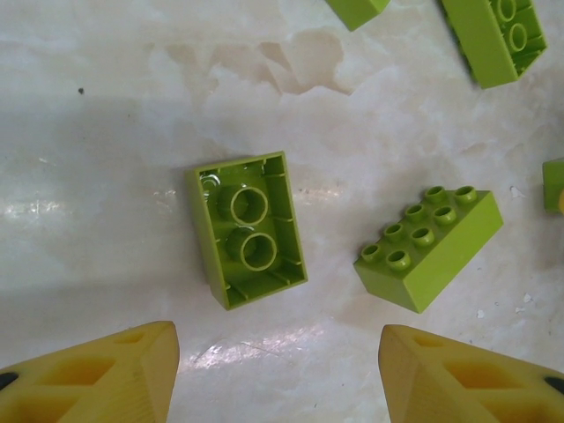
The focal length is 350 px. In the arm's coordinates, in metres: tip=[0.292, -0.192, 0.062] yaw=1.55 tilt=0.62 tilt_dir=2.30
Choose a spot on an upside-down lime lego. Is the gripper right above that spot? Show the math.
Upside-down lime lego: pixel (249, 229)
Going straight down, the gripper lands at: (242, 312)
Error right in the picture ≈ 0.005 m
Error up in the picture ≈ 0.027 m
Picture right, in the arm's axes = (cos(yaw), sin(yaw)) = (cos(1.55), sin(1.55)) = (0.021, 1.000)
Picture up, in the arm's axes = (-sin(yaw), cos(yaw)) = (-1.000, 0.021)
Move = error right × picture right + error up × picture up = 0.005 × (0.021, 1.000) + 0.027 × (-1.000, 0.021) = (-0.027, 0.006) m
Target = tip + move = (0.292, -0.192) + (-0.027, 0.006) = (0.265, -0.186) m
Length of the move = √((-0.027)² + 0.006²) = 0.028 m
Lined up (within 0.02 m)? 0.028 ≥ 0.02, so no
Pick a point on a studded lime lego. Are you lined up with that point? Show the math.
Studded lime lego: pixel (430, 247)
Going straight down, the gripper lands at: (242, 312)
Error right in the picture ≈ 0.080 m
Error up in the picture ≈ 0.019 m
Picture right, in the arm's axes = (cos(yaw), sin(yaw)) = (cos(1.55), sin(1.55)) = (0.021, 1.000)
Picture up, in the arm's axes = (-sin(yaw), cos(yaw)) = (-1.000, 0.021)
Move = error right × picture right + error up × picture up = 0.080 × (0.021, 1.000) + 0.019 × (-1.000, 0.021) = (-0.017, 0.080) m
Target = tip + move = (0.292, -0.192) + (-0.017, 0.080) = (0.275, -0.112) m
Length of the move = √((-0.017)² + 0.080²) = 0.082 m
Lined up (within 0.02 m)? 0.082 ≥ 0.02, so no
